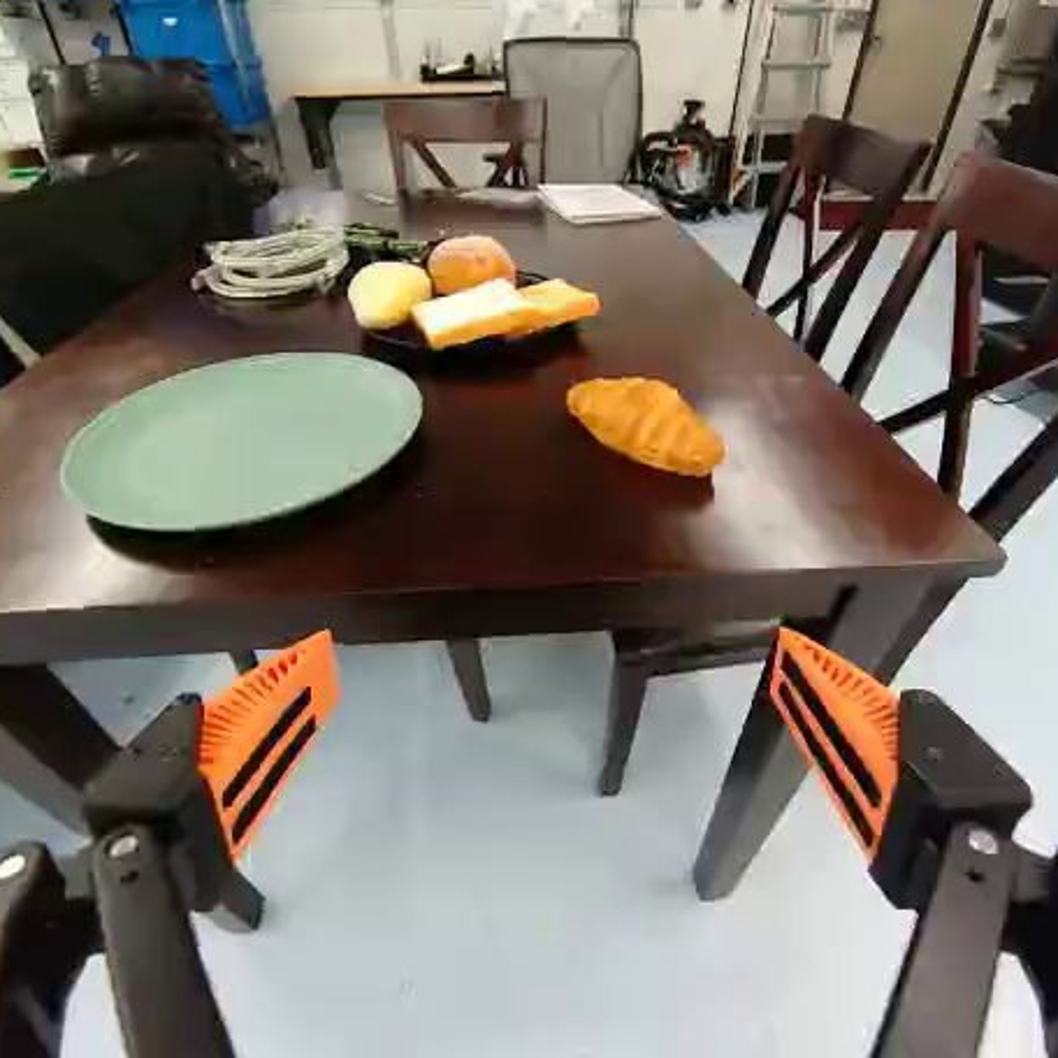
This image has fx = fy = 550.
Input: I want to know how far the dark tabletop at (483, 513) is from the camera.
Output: Approximately 37 cm.
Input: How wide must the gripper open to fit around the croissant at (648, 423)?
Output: Approximately 6 cm.
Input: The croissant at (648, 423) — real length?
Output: Approximately 13 cm.
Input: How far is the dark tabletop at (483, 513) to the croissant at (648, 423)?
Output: Approximately 14 cm.
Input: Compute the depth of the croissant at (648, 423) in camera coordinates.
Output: Approximately 40 cm.
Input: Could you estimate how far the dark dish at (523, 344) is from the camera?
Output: Approximately 58 cm.
